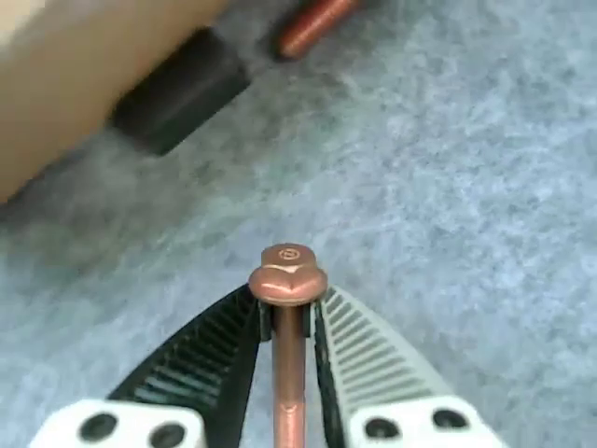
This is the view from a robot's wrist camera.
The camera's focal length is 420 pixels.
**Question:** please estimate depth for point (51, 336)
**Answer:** approximately 14.6 cm

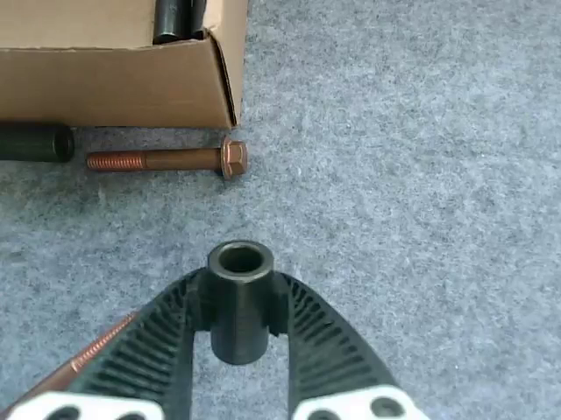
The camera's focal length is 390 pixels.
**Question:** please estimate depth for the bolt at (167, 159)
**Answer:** approximately 18.1 cm

